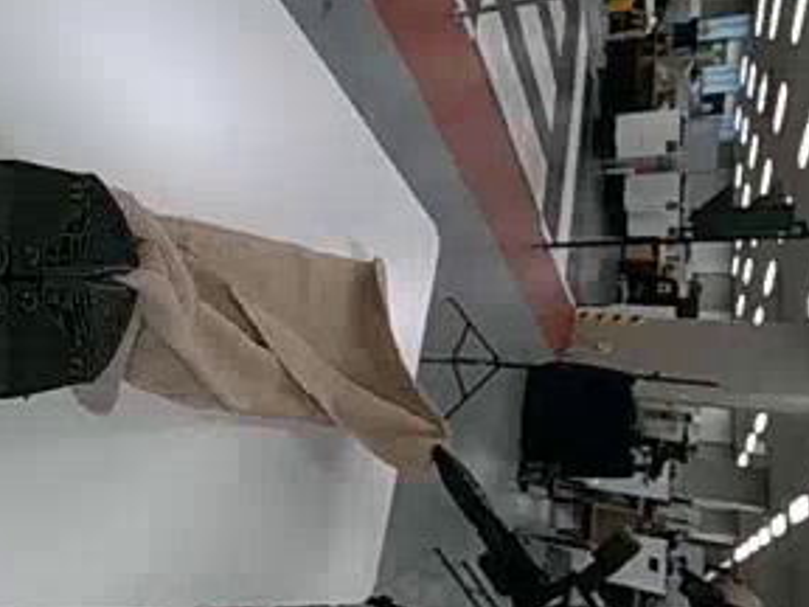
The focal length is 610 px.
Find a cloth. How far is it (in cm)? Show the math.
Pixel: (259, 338)
Opposite edges: (262, 417), (296, 246)
Apparent size = √((296 - 262)² + (417 - 246)²) = 174 px
Physical size ≈ 18.8 cm
Depth = focal length × physical size / apparent size = 610 × 18.8 / 174 = 65.9 cm
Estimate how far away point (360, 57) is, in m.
2.49
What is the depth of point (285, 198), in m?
0.67
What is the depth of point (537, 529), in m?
5.64
